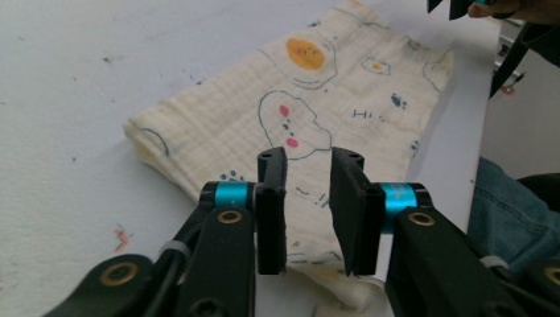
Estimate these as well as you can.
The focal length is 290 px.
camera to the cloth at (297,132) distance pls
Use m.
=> 0.198 m
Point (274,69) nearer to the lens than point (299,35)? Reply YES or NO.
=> YES
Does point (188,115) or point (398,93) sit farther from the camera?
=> point (398,93)
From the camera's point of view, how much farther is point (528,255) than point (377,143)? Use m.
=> 0.065 m
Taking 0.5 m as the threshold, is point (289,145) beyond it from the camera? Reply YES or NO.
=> NO
